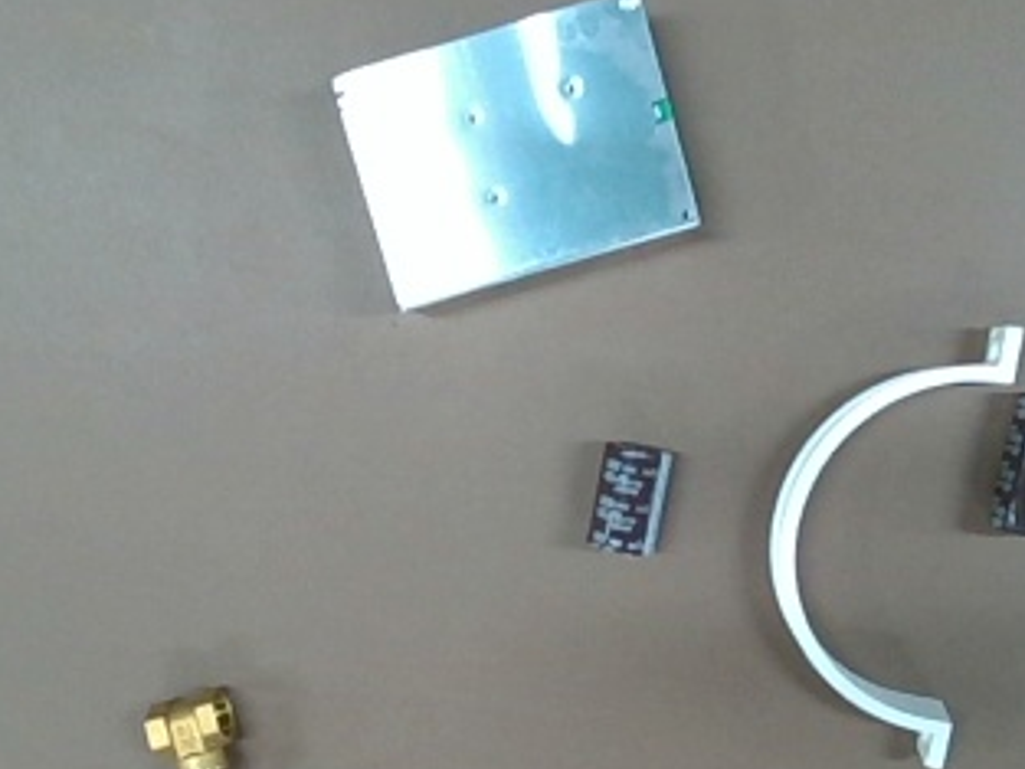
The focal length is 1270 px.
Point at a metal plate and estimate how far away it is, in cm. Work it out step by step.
Pixel: (519, 148)
Opposite edges: (366, 192), (671, 105)
Size in the image = √((671 - 366)² + (192 - 105)²) = 317 px
True size ≈ 13.0 cm
Distance from the camera = focal length × true size / size in the image = 1270 × 13.0 / 317 = 52.1 cm
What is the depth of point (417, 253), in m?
0.526
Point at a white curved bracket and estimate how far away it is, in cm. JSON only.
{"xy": [912, 711], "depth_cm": 56.8}
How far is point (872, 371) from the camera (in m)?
0.568
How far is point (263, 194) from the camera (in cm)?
56.0
